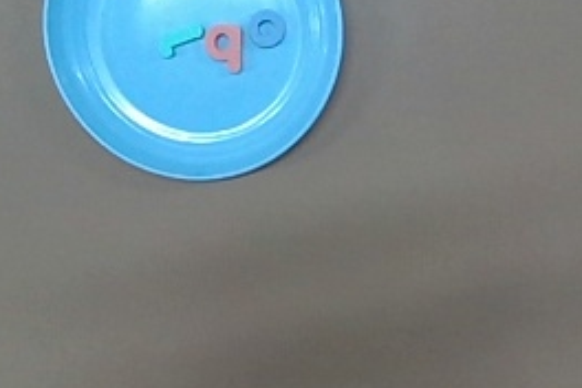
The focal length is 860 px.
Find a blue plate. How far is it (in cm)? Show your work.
Position in the image: (192, 12)
Edge pixels: (45, 28), (342, 28)
Size in the image = 342 - 45 = 297 px
Real size: about 19.7 cm
Depth = focal length * real size / size in the image = 860 * 19.7 / 297 = 57.0 cm
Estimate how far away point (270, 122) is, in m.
0.596
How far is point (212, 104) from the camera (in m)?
0.596
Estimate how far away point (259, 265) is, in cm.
62.8
